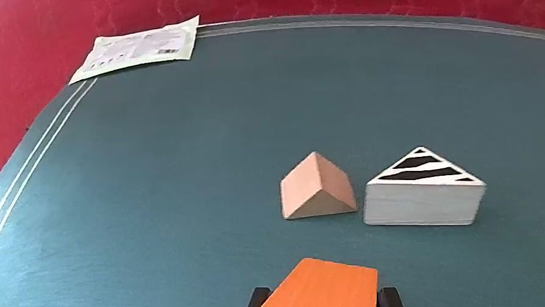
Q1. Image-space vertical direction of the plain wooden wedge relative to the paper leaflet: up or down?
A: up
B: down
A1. B

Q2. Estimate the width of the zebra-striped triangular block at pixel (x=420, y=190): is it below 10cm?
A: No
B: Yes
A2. B

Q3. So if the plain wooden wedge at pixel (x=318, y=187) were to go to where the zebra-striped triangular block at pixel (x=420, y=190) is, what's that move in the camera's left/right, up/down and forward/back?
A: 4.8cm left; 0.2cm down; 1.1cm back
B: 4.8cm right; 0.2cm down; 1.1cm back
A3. B

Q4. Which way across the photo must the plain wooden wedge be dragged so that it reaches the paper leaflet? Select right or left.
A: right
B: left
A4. B

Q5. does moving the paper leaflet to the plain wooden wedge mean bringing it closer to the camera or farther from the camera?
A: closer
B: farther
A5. A

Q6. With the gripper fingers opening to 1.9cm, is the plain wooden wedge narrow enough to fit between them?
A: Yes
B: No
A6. B

